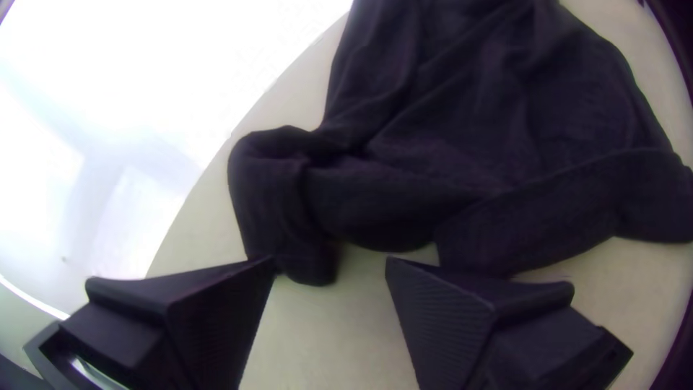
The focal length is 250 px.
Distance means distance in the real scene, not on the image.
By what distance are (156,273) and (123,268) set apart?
0.720 feet

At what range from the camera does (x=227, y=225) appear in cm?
26.3

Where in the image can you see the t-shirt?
(433, 180)

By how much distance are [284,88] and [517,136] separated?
1.094 feet

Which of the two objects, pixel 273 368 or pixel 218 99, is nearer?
pixel 273 368

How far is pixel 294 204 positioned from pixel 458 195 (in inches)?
3.35

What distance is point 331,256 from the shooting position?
16.3 centimetres

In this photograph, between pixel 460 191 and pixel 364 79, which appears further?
pixel 364 79

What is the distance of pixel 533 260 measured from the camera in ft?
0.277

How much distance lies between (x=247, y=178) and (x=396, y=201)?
0.276 ft

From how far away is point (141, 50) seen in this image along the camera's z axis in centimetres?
30.5

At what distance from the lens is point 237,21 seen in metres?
0.401

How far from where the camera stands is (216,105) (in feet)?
1.491

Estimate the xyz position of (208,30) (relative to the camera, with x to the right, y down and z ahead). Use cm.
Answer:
(-24.5, -34.2, 37.4)

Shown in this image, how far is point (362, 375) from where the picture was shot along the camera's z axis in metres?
0.118

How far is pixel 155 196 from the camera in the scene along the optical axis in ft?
1.433

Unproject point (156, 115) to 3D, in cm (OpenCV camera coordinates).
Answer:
(-33.9, -16.5, 38.2)
